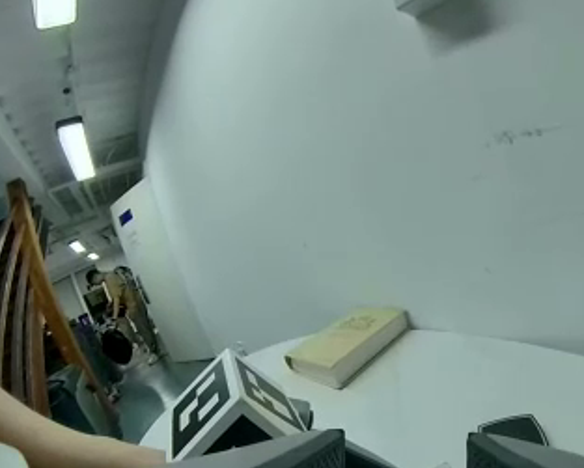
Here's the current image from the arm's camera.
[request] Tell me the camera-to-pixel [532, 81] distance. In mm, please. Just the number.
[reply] 258
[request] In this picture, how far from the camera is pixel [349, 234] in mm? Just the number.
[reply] 625
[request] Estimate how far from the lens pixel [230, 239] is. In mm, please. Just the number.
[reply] 1329
